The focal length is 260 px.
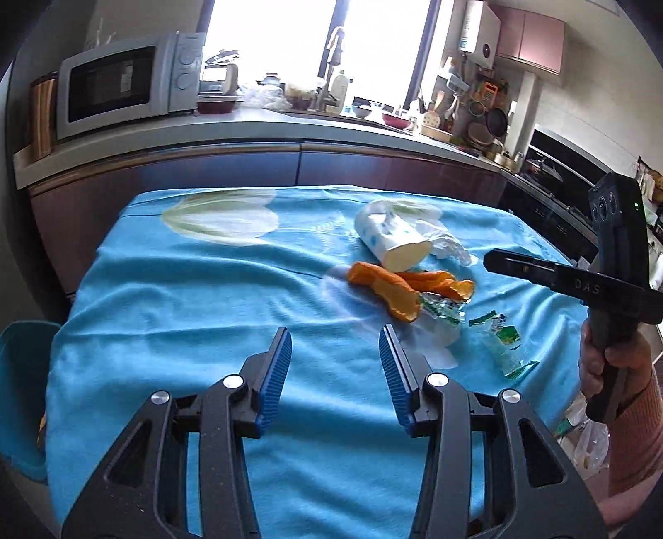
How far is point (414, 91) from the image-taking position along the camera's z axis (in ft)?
4.691

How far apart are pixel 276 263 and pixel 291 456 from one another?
0.584ft

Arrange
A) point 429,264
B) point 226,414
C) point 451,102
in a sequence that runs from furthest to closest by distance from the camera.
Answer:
point 451,102
point 429,264
point 226,414

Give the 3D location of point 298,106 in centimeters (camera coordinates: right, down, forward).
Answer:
(-15.5, -69.6, 93.8)

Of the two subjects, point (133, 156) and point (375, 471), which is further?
point (133, 156)

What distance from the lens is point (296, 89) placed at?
35.06 inches

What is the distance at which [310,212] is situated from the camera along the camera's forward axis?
0.348m

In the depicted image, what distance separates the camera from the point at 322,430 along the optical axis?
132 mm

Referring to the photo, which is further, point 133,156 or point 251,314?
point 133,156

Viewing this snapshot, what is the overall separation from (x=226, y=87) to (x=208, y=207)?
2.371ft

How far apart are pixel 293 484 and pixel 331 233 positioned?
0.895 ft

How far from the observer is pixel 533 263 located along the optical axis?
158mm

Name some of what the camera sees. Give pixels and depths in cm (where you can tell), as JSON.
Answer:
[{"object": "clear bag", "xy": [588, 439]}, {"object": "blue trash bin", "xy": [20, 373]}, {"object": "kitchen counter", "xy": [248, 128], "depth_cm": 49.6}, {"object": "tipped paper cup", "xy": [392, 243], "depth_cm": 25.5}, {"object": "microwave", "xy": [124, 83]}, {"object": "blue tablecloth", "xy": [186, 299], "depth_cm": 18.9}]

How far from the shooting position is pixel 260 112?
68.3cm

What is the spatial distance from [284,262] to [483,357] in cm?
21.9

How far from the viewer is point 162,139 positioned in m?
0.392

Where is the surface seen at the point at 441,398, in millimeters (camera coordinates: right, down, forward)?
(34, 41, 68)

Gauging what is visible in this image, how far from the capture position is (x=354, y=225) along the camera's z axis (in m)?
0.311
